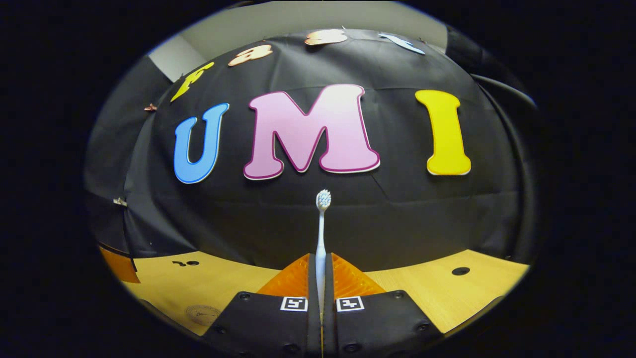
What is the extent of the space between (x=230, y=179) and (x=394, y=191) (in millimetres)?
463

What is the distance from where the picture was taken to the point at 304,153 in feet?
1.316

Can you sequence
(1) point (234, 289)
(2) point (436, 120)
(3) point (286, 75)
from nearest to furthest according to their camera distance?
(1) point (234, 289), (2) point (436, 120), (3) point (286, 75)

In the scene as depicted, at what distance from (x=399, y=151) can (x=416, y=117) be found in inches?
5.64

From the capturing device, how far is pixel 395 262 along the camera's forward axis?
371 millimetres

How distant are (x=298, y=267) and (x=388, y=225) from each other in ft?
1.105

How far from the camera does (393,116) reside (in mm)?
372

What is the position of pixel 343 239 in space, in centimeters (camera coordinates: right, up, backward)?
(6.6, -16.8, -39.6)

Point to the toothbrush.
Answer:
[321, 233]

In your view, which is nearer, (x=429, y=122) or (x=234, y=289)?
(x=234, y=289)

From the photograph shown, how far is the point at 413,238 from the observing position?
36.1cm

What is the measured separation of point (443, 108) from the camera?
13.35 inches

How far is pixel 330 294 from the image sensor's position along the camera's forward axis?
2.55 inches

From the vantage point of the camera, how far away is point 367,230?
0.384m

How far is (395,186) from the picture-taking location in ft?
1.213

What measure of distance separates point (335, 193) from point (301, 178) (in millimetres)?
96

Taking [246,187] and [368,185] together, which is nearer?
[368,185]

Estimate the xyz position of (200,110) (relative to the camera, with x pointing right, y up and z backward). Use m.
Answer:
(-0.481, 0.340, -0.457)
